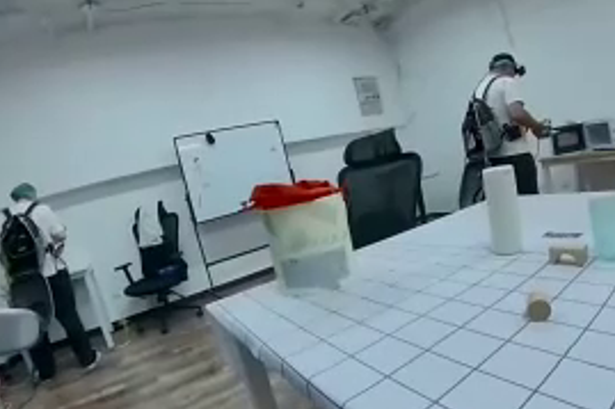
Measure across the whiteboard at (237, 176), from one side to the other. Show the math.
Physical span ≈ 84.8 cm
Edge pixels: (225, 129), (245, 207)
Span in pixels = √((245 − 225)² + (207 − 129)²) = 81 px
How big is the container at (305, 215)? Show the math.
Physical span ≈ 20.1 cm
Edge pixels: (295, 184), (311, 286)
Span in pixels = √((311 − 295)² + (286 − 184)²) = 103 px
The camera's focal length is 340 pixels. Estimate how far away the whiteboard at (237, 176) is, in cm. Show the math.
Distance from the camera = focal length × physical span ÷ span in pixels = 340 × 84.8 ÷ 81 = 356.0 cm
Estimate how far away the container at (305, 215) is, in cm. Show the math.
Distance from the camera = focal length × physical span ÷ span in pixels = 340 × 20.1 ÷ 103 = 66.3 cm
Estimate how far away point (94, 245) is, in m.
3.208
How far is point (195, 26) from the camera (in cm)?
346.2
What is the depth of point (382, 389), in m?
0.339
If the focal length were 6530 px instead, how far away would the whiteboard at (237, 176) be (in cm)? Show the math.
Distance from the camera = focal length × physical span ÷ span in pixels = 6530 × 84.8 ÷ 81 = 6836.3 cm
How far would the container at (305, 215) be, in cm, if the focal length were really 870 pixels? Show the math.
Distance from the camera = focal length × physical span ÷ span in pixels = 870 × 20.1 ÷ 103 = 169.8 cm
